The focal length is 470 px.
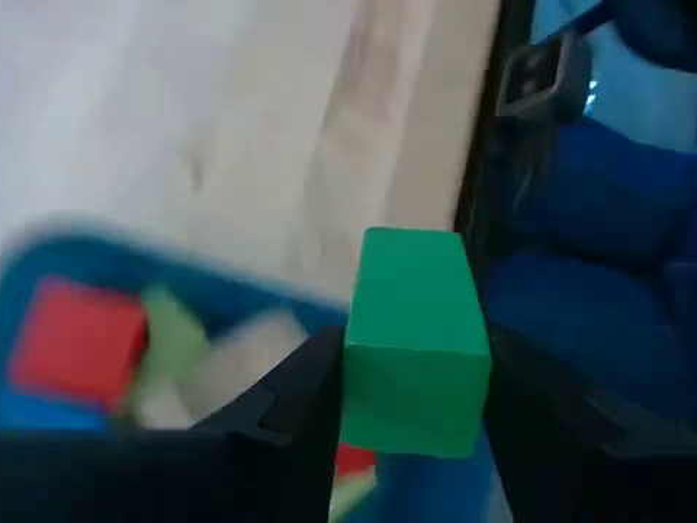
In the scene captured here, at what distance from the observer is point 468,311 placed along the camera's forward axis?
0.099 meters

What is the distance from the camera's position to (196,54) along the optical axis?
22.4 centimetres

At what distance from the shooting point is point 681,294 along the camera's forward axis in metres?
0.690

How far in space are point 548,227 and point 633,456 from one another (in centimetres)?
69.8

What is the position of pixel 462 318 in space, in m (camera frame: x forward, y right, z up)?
(0.097, 0.023, -0.012)

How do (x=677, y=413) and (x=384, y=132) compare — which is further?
(x=677, y=413)

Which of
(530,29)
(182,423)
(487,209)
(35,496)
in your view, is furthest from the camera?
(530,29)

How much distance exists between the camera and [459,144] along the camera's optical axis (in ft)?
0.948

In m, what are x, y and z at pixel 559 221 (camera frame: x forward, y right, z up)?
(0.689, 0.312, 0.059)

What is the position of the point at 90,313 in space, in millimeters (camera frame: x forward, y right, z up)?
(139, -76, -15)

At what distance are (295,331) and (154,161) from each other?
4.03 inches

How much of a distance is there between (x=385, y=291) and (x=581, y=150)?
66.9 centimetres

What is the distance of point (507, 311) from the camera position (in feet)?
1.977

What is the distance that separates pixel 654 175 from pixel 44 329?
0.808m

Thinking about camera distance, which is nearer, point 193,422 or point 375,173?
point 193,422

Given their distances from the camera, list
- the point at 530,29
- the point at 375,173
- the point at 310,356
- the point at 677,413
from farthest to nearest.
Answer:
the point at 677,413
the point at 530,29
the point at 375,173
the point at 310,356

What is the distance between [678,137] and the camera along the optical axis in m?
1.597

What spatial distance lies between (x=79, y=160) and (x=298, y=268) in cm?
10.7

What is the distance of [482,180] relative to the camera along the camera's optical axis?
28.9 centimetres

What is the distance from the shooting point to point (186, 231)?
0.214 m

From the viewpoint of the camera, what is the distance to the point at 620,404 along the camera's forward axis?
0.219 ft

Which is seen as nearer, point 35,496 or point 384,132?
point 35,496

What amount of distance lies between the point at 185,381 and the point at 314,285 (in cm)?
8.6
